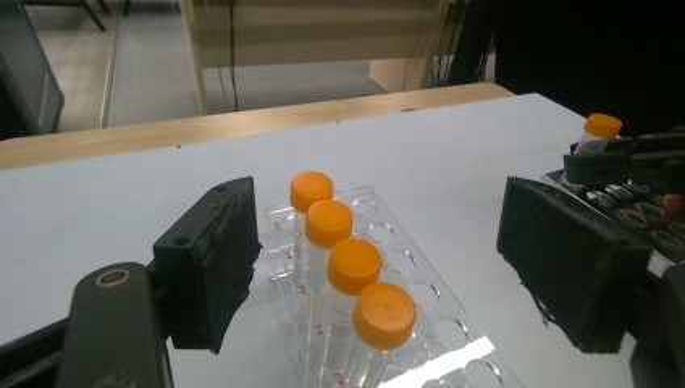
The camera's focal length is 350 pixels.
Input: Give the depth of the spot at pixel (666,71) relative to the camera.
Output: 36 inches.
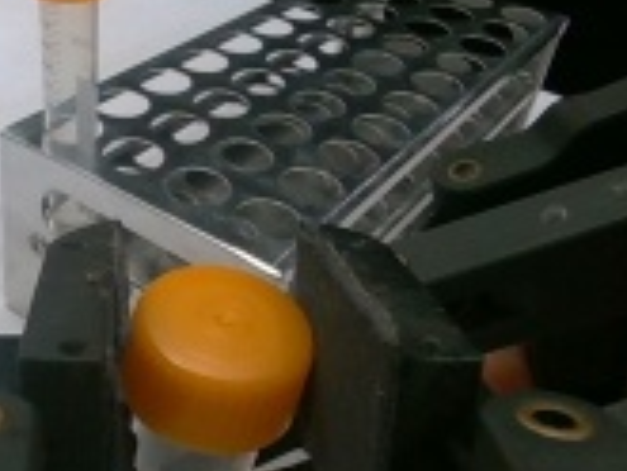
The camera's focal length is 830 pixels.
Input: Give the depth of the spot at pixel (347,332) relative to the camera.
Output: 3 inches.
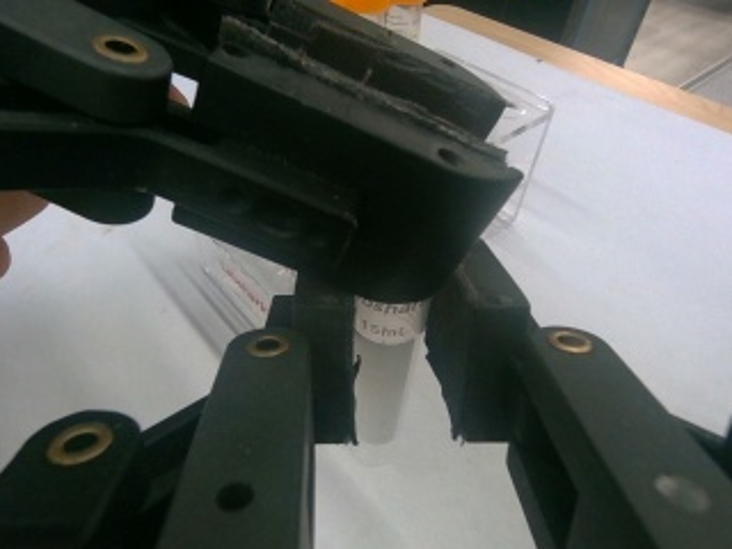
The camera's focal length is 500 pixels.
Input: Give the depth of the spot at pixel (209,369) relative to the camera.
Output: 8 inches.
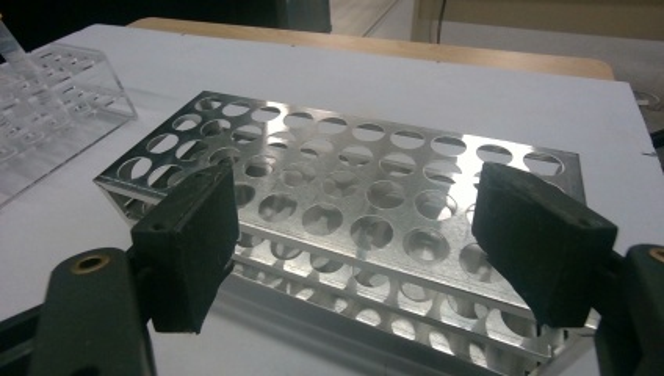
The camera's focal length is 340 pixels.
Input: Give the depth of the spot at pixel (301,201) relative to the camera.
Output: 6 inches.
